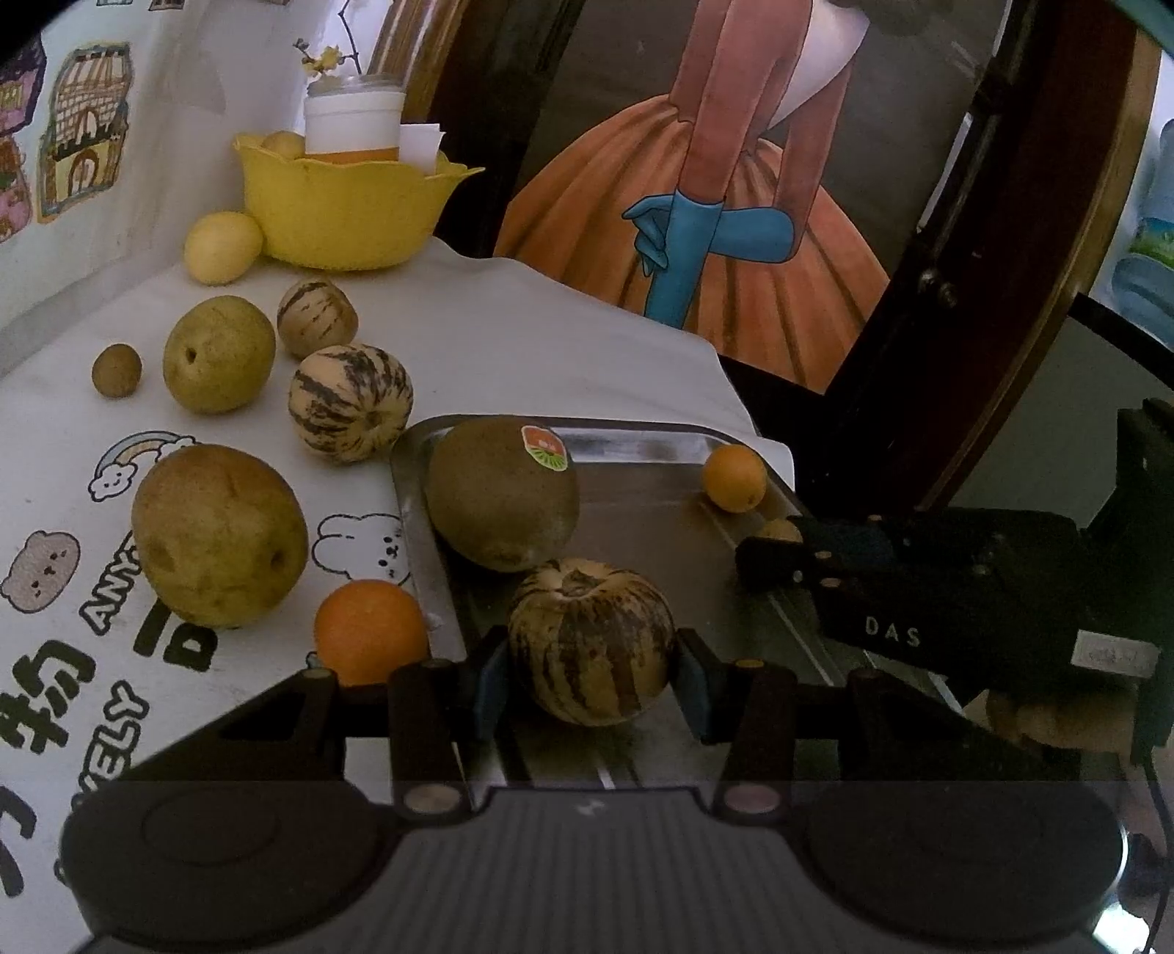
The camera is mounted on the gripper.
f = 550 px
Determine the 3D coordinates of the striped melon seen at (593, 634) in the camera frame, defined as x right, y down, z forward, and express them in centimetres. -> (0.0, 3.0, 12.8)
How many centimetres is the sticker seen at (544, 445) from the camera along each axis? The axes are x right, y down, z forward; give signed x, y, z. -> (-1.6, -2.2, 18.8)
